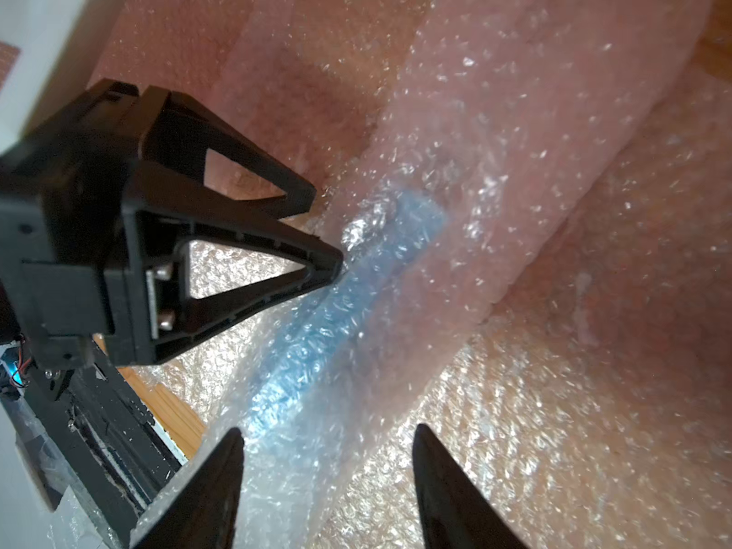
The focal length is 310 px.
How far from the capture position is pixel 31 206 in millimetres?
75

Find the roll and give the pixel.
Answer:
(494,166)

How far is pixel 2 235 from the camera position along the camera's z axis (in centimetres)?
7.8

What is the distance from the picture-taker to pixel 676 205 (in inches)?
5.91

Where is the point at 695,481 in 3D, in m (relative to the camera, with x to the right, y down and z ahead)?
(0.139, 0.082, 0.152)

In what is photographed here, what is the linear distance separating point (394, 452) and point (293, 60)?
0.780 ft

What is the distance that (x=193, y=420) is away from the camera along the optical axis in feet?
0.745

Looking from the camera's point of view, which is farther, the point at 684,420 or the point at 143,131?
the point at 684,420

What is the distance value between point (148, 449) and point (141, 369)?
6.4cm

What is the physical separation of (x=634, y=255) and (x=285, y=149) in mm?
193

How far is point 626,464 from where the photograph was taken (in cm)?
15.8

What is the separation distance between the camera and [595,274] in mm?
158

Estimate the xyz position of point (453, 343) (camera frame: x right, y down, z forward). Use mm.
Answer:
(46, 35, 174)

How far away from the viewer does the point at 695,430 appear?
15.2 centimetres

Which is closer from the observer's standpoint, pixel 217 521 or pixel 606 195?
pixel 217 521

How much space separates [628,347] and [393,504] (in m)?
0.143

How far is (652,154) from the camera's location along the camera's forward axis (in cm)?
15.2

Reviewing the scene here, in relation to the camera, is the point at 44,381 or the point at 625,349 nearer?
the point at 625,349
